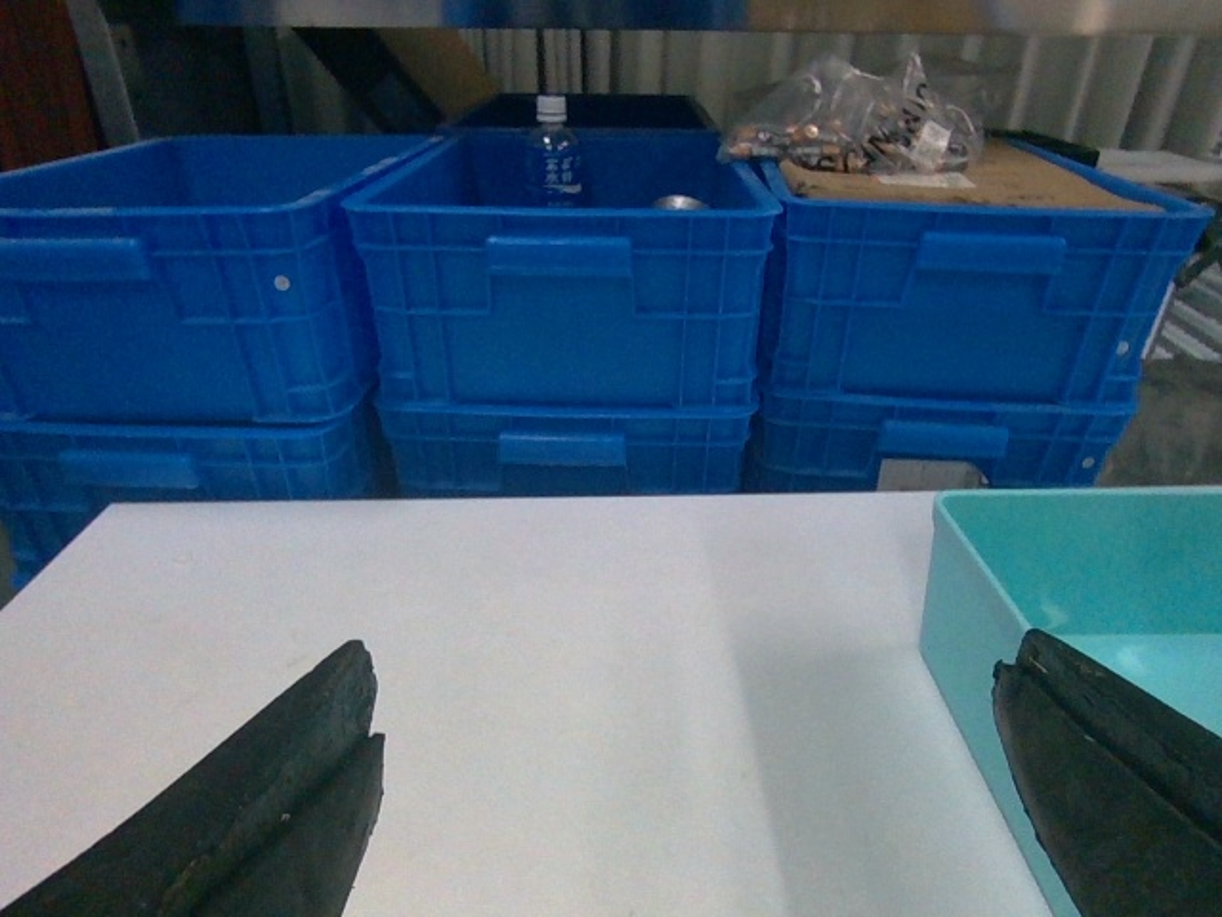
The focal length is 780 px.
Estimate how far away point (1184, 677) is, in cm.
43.2
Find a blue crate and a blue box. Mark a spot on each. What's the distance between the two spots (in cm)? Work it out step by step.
Blue crate: pixel (608, 304), depth ≈ 57.7 cm
Blue box: pixel (905, 300), depth ≈ 60.9 cm
Difference in the image plane ≈ 23.4 cm
Depth difference = 60.9 − 57.7 = 3.2 cm
Total distance = √(difference in the image plane² + depth difference²) = √(23.4² + 3.2²) = 23.6 cm
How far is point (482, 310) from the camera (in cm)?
58.1
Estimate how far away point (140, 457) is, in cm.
59.0
